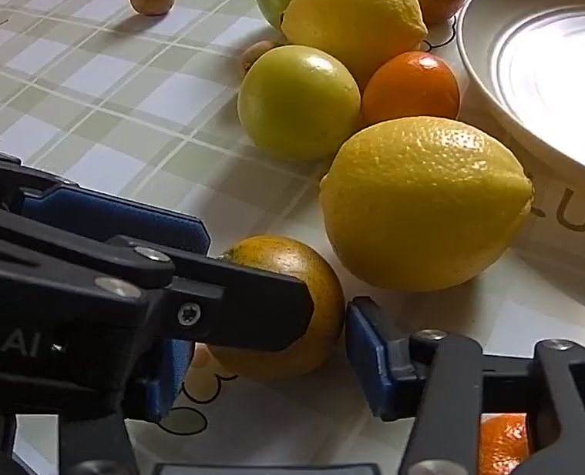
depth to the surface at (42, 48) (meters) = 0.34
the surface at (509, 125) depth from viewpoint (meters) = 0.20
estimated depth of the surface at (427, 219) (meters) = 0.16
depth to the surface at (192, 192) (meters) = 0.23
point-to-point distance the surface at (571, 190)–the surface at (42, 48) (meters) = 0.32
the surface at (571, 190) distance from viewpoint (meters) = 0.21
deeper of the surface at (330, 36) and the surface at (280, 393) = surface at (330, 36)
